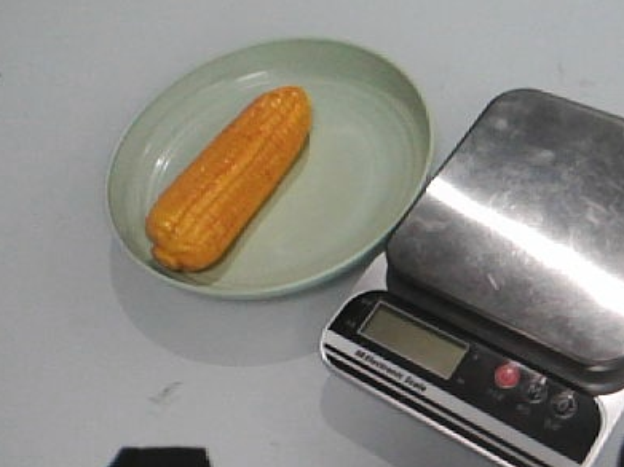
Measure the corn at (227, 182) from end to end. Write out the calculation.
Physical span ≈ 13.3 cm
Edge pixels: (161, 262), (303, 91)
Span in the image = sqrt((303 - 161)^2 + (262 - 91)^2) = 222 px
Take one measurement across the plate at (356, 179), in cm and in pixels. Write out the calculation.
Physical span ≈ 19.5 cm
Edge pixels: (113, 227), (427, 113)
Span in the image = sqrt((427 - 113)^2 + (227 - 113)^2) = 334 px
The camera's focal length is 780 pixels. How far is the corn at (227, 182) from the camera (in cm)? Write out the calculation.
Depth = focal length * physical span / span in the image = 780 * 13.3 / 222 = 46.7 cm
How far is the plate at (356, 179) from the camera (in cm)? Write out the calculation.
Depth = focal length * physical span / span in the image = 780 * 19.5 / 334 = 45.5 cm
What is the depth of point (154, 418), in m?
0.411
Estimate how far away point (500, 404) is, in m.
0.361
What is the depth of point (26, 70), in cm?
58.6
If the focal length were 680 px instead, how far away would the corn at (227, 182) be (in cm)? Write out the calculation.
Depth = focal length * physical span / span in the image = 680 * 13.3 / 222 = 40.7 cm
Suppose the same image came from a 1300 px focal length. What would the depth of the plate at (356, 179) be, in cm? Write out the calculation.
Depth = focal length * physical span / span in the image = 1300 * 19.5 / 334 = 75.9 cm
